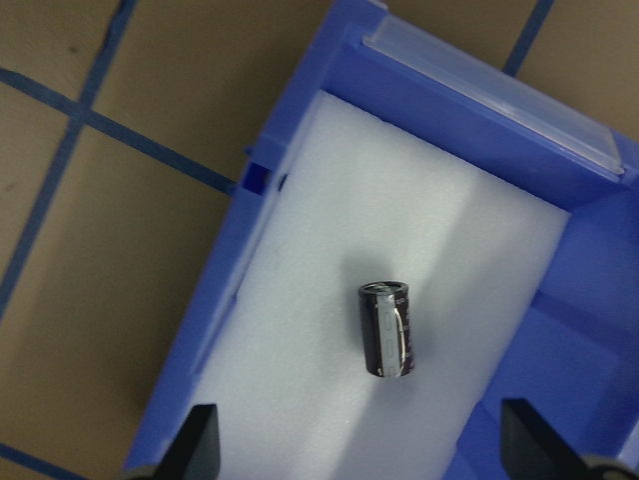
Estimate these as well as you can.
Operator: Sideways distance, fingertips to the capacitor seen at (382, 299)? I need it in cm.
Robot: 2.4 centimeters right
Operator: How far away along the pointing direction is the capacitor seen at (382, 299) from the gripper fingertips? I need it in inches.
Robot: 4.6 inches
